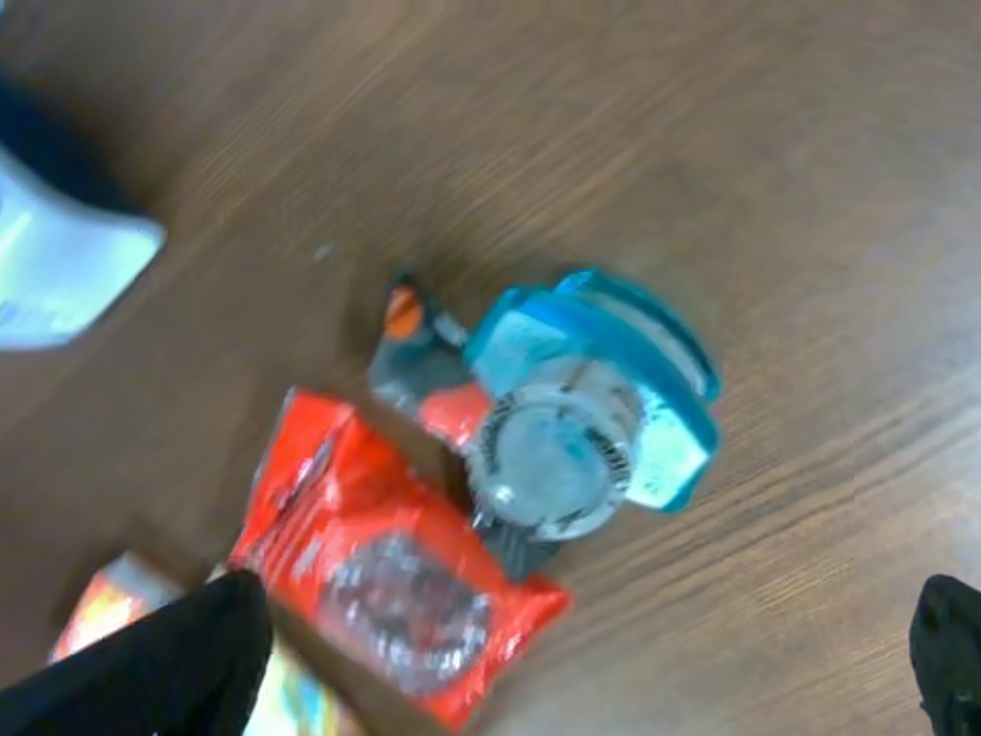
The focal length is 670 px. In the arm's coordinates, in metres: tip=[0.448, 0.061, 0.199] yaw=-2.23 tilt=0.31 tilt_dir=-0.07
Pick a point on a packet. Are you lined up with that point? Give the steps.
Packet: at (362, 550)
Going straight down, the gripper lands at: (639, 454)
Error right in the picture ≈ -0.134 m
Error up in the picture ≈ -0.085 m
Picture right, in the arm's axes = (cos(yaw), sin(yaw)) = (cos(-2.23), sin(-2.23)) = (-0.612, -0.790)
Picture up, in the arm's axes = (-sin(yaw), cos(yaw)) = (0.790, -0.612)
Move = error right · picture right + error up · picture up = -0.134 · (-0.612, -0.790) + (-0.085) · (0.790, -0.612) = (0.015, 0.158) m
New position = tip + move = (0.448, 0.061) + (0.015, 0.158) = (0.463, 0.219) m
Length of the move = √(0.015² + 0.158²) = 0.159 m
Lined up (within 0.02 m)? 0.159 ≥ 0.02, so no
